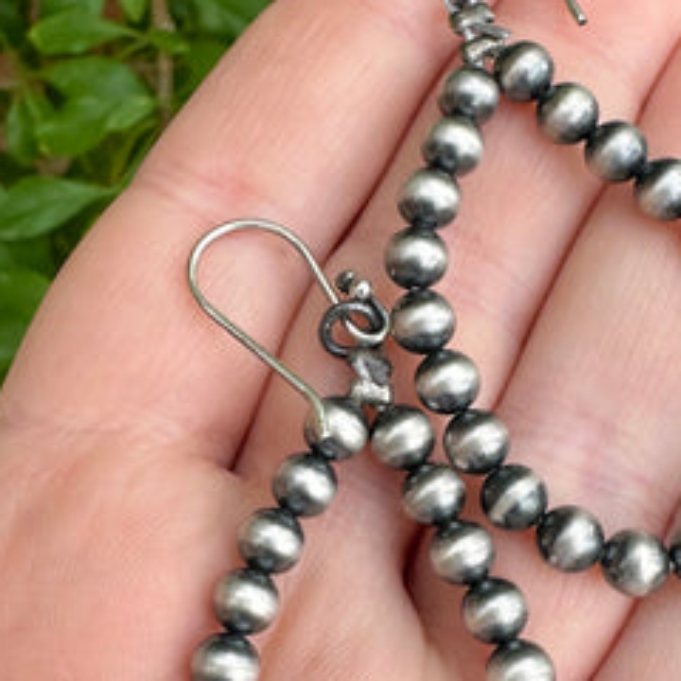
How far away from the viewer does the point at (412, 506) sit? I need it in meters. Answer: It's roughly 0.26 m from the lens.
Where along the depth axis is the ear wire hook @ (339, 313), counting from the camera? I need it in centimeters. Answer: Depth: 27 cm.
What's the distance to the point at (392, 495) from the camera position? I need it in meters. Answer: 0.27 m or so.
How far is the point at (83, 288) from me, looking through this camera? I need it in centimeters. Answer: The camera is 26 cm from the point at (83, 288).
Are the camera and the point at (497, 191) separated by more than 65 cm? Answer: No
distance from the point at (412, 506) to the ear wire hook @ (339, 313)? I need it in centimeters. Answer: approx 2 cm
